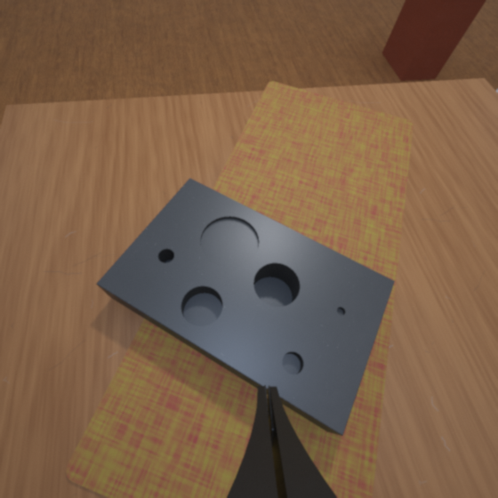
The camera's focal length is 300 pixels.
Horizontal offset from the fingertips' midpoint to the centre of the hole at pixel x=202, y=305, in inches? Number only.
3
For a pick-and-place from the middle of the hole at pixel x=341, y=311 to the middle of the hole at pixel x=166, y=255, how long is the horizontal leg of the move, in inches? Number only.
6
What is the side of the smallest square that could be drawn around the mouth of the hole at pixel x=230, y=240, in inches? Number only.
2
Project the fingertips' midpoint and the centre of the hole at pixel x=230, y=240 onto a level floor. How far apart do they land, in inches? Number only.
5
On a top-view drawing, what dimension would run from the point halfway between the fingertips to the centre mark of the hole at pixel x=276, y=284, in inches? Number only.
3
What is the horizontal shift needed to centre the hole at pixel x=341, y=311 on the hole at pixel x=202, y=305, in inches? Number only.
4
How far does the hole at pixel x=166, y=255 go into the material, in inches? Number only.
1
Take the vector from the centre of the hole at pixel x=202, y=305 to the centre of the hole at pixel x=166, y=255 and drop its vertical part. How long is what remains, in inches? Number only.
2
